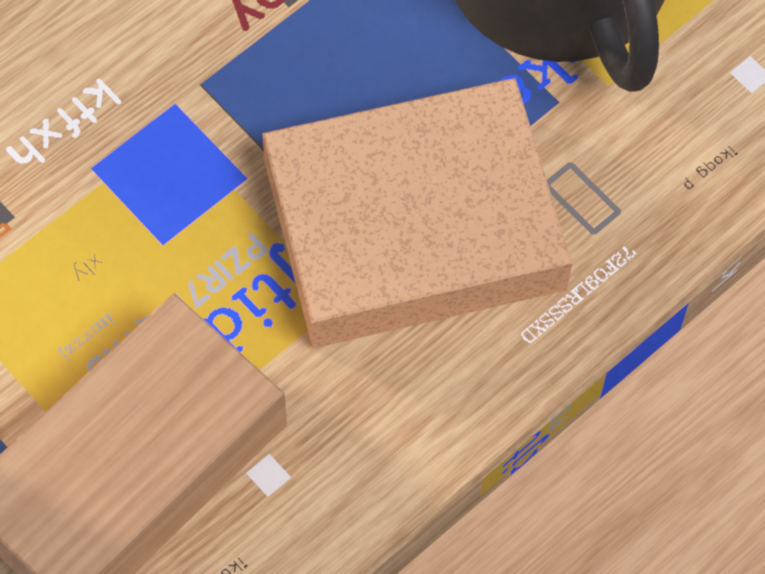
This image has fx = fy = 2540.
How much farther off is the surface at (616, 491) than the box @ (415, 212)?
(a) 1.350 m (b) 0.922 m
b

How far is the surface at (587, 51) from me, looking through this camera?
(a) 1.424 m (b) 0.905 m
b

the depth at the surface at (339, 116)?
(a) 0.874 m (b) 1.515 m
a

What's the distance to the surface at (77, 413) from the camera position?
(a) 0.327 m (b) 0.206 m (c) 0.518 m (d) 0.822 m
d

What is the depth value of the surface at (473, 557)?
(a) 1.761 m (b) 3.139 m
a

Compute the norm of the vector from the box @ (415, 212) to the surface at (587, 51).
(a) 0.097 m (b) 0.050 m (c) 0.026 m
a

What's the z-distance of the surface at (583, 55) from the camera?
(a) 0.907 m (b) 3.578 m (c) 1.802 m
a

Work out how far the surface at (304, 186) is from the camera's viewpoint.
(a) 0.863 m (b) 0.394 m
a

